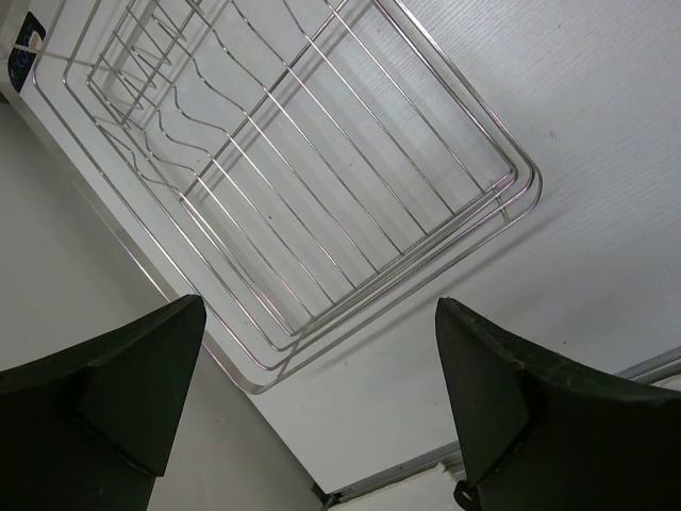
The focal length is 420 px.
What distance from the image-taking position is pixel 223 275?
496mm

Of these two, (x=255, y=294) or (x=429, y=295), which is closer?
(x=429, y=295)

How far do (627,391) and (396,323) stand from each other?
370 millimetres

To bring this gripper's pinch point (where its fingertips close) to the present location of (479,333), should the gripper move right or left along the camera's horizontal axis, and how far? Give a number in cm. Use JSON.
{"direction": "right", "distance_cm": 4.2}

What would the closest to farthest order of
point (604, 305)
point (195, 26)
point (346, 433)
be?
1. point (604, 305)
2. point (195, 26)
3. point (346, 433)

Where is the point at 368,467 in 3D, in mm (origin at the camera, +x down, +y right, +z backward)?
(252, 44, -503)

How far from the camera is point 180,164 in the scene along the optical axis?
471 mm

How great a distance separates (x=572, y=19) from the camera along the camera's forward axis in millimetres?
305

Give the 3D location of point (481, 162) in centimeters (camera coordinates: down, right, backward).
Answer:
(-8.3, 12.7, -35.6)

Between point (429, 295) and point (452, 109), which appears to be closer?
point (452, 109)

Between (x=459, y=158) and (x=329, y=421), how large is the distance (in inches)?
13.25

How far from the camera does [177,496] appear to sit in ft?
1.50

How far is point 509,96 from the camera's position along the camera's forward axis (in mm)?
334

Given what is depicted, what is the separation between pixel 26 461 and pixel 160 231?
481 mm

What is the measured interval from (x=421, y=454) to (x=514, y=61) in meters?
0.40

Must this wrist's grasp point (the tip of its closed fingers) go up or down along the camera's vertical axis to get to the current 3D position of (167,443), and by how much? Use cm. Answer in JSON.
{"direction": "down", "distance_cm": 3.6}

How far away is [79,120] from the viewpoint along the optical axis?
510mm

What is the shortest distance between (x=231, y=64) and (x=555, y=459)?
43.6 cm

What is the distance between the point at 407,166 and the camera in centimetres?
38.0

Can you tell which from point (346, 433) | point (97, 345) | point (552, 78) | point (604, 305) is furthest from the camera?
point (346, 433)

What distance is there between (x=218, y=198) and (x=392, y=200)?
0.20 meters

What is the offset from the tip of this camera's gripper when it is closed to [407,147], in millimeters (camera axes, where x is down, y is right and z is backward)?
(-117, 72, -225)

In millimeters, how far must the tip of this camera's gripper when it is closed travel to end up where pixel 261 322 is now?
358

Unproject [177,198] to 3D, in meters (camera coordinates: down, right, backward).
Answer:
(-0.071, -0.181, -0.486)

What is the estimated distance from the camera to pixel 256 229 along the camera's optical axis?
0.46 m

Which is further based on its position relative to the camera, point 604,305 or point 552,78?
point 604,305

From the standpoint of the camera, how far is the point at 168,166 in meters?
0.48
